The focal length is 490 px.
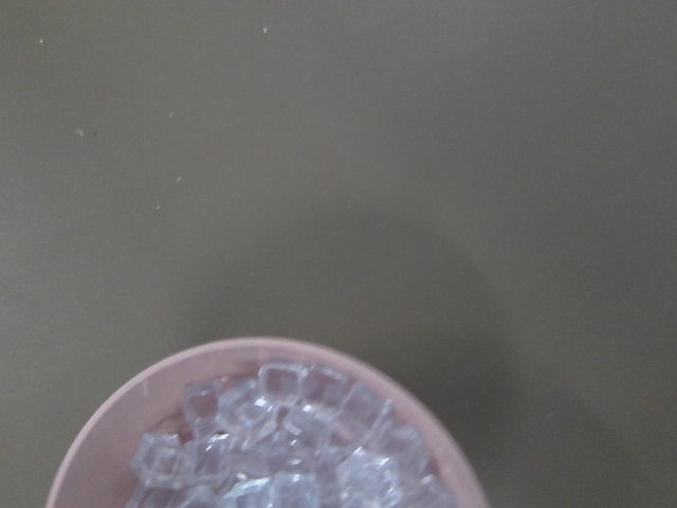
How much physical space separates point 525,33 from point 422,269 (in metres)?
0.18

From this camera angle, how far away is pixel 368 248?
32.2 cm

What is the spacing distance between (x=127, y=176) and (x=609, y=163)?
12.75 inches

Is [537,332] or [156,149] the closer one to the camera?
[537,332]

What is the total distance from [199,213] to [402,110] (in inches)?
6.10

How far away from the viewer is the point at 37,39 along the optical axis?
37.1cm

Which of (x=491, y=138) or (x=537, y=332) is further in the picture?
(x=491, y=138)

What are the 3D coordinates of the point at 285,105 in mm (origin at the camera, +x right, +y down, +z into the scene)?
(-38, -105, 343)

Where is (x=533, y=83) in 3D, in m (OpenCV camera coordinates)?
(0.130, -0.116, 0.329)

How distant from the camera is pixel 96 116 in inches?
13.98

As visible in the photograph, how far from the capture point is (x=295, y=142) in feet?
1.11

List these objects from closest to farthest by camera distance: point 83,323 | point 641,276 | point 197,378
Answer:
point 197,378
point 641,276
point 83,323

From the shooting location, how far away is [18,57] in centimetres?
36.9

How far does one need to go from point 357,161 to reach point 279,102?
70 mm

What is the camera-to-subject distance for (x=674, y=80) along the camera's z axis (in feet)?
1.05

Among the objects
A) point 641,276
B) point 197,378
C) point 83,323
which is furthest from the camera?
point 83,323

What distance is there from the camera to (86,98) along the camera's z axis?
0.36m

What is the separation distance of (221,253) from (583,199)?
23.8cm

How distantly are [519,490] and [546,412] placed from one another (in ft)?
0.16

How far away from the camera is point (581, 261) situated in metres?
0.31

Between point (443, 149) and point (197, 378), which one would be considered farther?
point (443, 149)

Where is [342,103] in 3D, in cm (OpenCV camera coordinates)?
(0.2, -10.6, 33.9)

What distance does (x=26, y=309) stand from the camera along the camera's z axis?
337 mm
